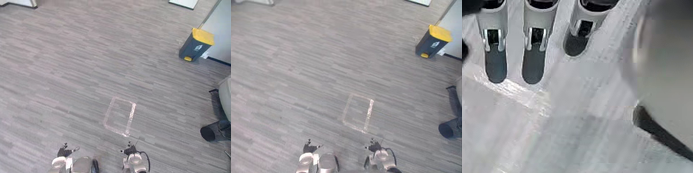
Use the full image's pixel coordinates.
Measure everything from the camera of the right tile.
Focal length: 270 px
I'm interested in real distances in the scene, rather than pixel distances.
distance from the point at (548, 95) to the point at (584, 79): 85 mm
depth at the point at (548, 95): 606 mm
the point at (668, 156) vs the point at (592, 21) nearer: The point at (592, 21)
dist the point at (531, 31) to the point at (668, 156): 482 mm
